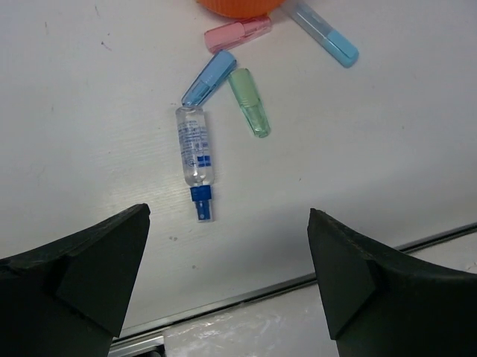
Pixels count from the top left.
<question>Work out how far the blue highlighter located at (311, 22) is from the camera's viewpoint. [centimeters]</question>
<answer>Its depth is about 35.5 centimeters.</answer>
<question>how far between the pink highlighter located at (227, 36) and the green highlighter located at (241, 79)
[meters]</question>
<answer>Around 0.057 meters.</answer>
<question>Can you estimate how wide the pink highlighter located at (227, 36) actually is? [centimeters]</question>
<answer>Around 2.6 centimeters across.</answer>
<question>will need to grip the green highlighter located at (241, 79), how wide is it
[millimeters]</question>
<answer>Looks like 26 millimeters.</answer>
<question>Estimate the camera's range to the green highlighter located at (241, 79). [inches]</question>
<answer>It's 13.6 inches away.</answer>
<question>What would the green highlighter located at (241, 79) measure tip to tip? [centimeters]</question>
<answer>Roughly 8.5 centimeters at its longest.</answer>
